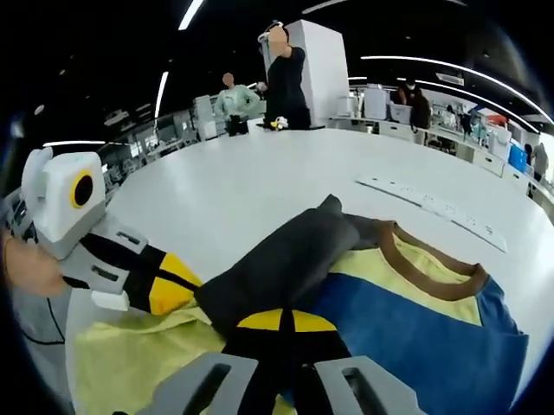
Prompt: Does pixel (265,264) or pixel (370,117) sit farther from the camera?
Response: pixel (370,117)

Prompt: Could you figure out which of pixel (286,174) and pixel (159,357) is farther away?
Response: pixel (286,174)

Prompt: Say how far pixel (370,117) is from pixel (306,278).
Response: 237.1cm

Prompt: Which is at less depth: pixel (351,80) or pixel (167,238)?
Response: pixel (167,238)

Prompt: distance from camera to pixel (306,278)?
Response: 12.7cm

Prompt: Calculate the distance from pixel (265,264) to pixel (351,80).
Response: 592.4cm

